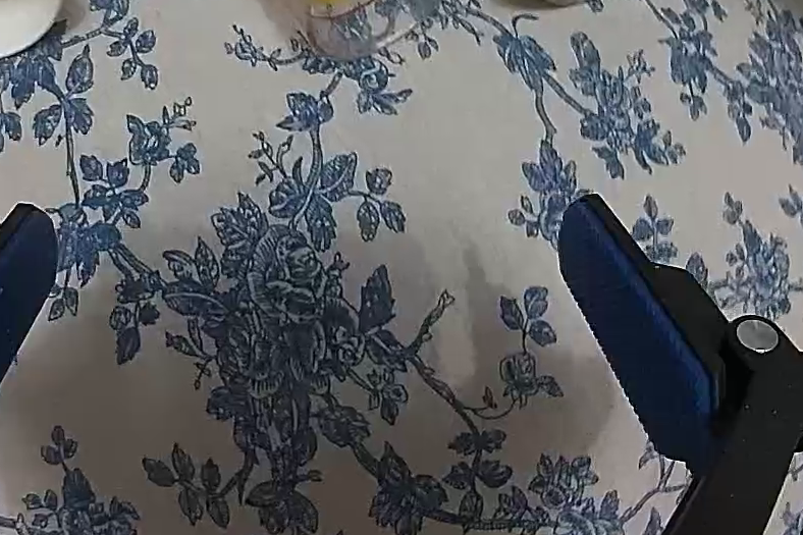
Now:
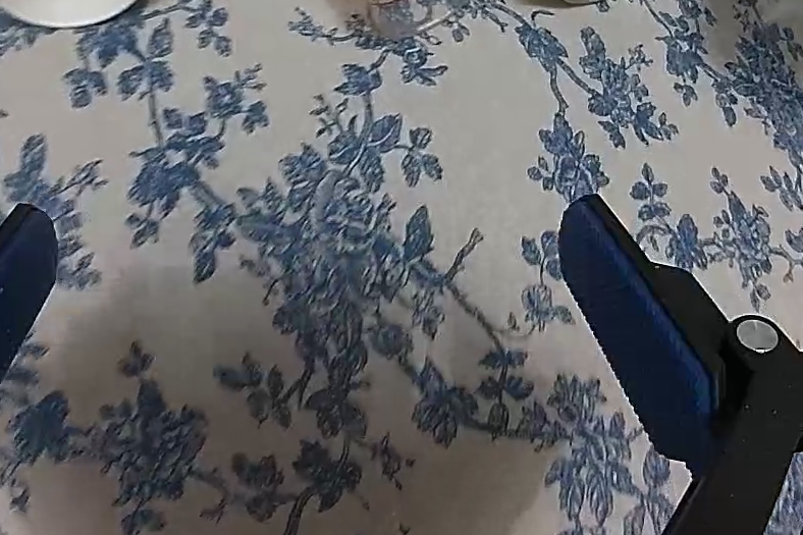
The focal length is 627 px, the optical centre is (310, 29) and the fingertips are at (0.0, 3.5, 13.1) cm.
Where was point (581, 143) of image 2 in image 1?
[572, 175]
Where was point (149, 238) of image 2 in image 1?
[67, 310]
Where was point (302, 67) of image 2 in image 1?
[240, 99]
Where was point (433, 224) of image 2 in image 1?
[394, 287]
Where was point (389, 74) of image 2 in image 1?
[342, 103]
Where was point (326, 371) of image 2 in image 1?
[269, 462]
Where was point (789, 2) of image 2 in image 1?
out of view
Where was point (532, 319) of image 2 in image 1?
[513, 393]
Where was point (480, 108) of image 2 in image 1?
[451, 139]
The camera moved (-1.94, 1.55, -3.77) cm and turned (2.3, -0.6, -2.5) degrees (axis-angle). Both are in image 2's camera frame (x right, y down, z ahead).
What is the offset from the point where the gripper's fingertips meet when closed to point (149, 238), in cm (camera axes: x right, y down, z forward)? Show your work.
Match in image 1: (67, 310)
Lens distortion: too large to triangulate
Depth by eye ≈ 19.4 cm
Right of the camera ≈ -5.3 cm
Down from the camera ≈ 6.9 cm
Offset = (right, down, depth) − fingertips = (-5.3, 6.9, 19.4) − (0.0, 3.5, 13.1) = (-5.3, 3.4, 6.3) cm
Would the fingertips close on that exact spot? no
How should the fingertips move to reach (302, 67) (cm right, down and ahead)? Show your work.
Match in image 1: (240, 99)
Lens distortion: small
Corrected for the turn = (240, 99) rotated by (-2.3, 0.6, 2.5) degrees = (243, 122)
Disparity in x = 243 − 302 = -59 px
Pixels from centre = 243 − 310 = -67 px
Depth = (focal length × move right − pixels from centre × move ahead) ÷ disparity = (627 × (-1.94) − (-67) × (-3.77)) ÷ (-59) = (-1216.38 − 252.59) ÷ (-59) = -1468.97 ÷ (-59) = 24.9 cm
Right of the camera = (x − centre x) × depth ÷ focal length = (302 − 310) × 24.9 ÷ 627 = -0.3 cm
Down from the camera = (y − centre y) × depth ÷ focal length = (67 − 29) × 24.9 ÷ 627 = 1.5 cm
Offset = (right, down, depth) − fingertips = (-0.3, 1.5, 24.9) − (0.0, 3.5, 13.1) = (-0.3, -2.0, 11.8) cm
Would the fingertips close on that exact spot? no
